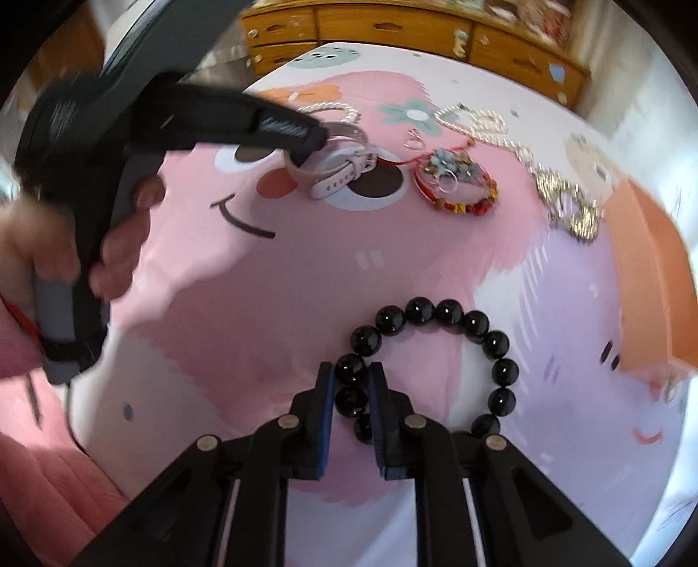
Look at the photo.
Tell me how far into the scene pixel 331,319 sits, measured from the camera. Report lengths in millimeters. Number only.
141
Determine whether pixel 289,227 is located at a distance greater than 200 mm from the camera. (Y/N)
N.
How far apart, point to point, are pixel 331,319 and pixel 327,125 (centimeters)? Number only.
15.5
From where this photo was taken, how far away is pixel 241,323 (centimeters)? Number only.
14.3
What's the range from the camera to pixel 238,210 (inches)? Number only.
6.8
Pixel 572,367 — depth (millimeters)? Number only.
120
